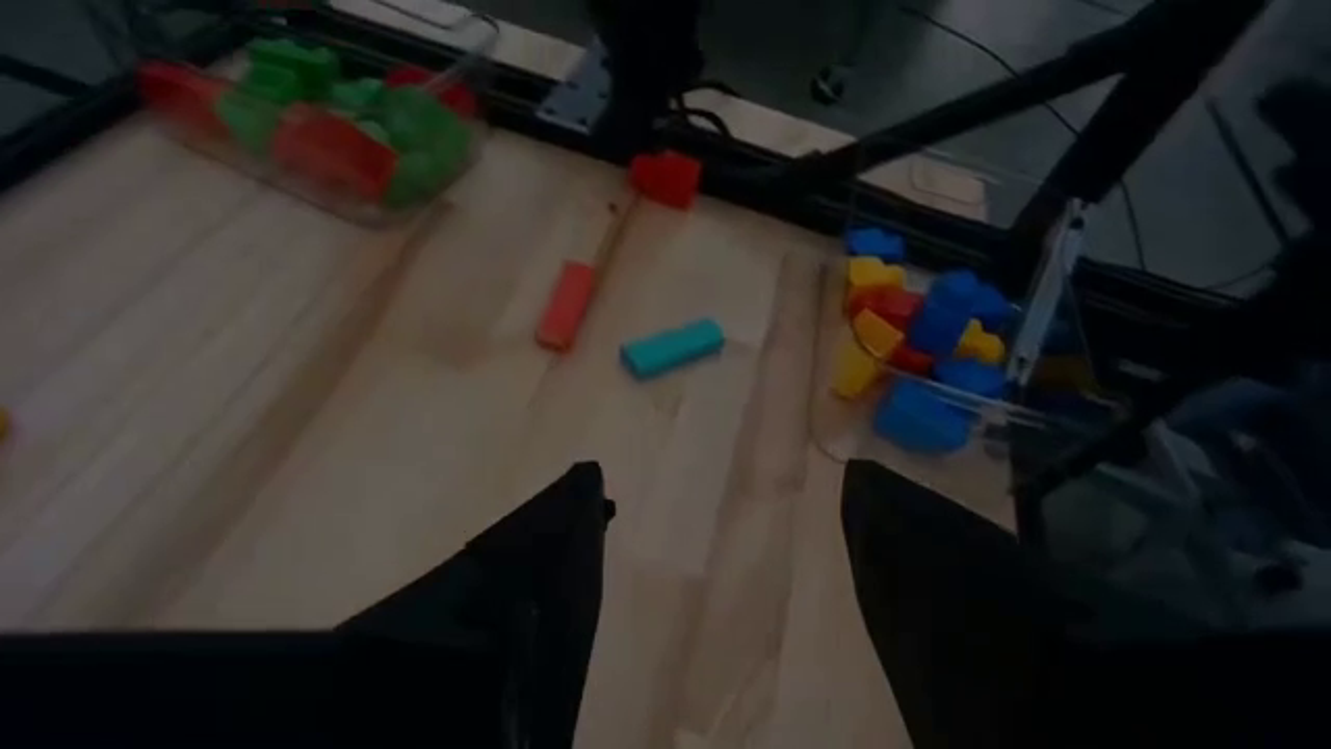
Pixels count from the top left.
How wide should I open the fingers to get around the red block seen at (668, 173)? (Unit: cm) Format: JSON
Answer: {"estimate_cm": 4.4}
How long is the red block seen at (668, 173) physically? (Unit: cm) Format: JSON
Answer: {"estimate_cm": 6.2}
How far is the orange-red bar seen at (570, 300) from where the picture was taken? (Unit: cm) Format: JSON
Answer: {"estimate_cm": 47.9}
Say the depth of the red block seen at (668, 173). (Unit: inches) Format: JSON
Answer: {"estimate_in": 22.6}
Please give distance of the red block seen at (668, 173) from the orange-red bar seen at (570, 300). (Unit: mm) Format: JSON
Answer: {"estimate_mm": 167}
